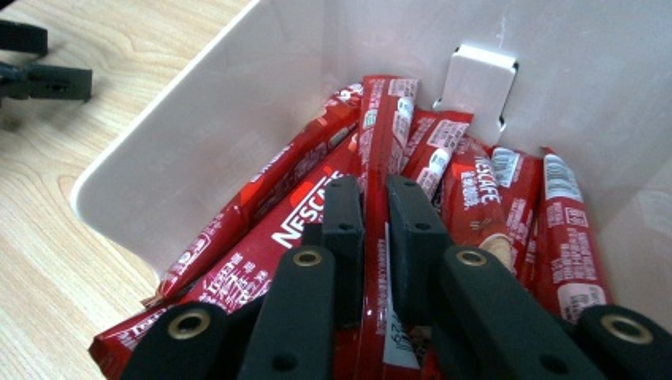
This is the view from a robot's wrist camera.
Query: quick q: the spot at pixel (660, 144) under 46 mm from the cam? Return JSON.
Result: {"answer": false}
Query: From where the camera sits, does the spot at pixel (91, 87) lie nearer than the box at (238, 119)? Return JSON.
Result: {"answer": false}
Query: Distance from the spot at pixel (78, 152) to the box at (238, 119), in mm? Return JSON.
Result: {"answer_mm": 197}
Query: the spot at pixel (401, 225) further than 37 mm from cam
Return JSON.
Result: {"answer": true}
Query: Which one is farther, camera-wise: the spot at pixel (57, 268) or the spot at pixel (171, 277)? Return JSON.
Result: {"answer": "spot at pixel (57, 268)"}
